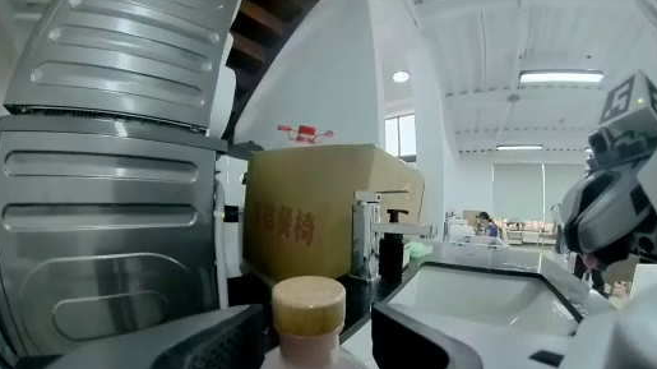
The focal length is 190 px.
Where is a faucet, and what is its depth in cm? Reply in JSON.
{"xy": [366, 229], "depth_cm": 35.3}
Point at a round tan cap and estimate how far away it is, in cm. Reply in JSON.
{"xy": [310, 304], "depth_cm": 8.1}
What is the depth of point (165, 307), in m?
0.330
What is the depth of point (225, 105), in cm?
46.2
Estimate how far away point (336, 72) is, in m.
1.150
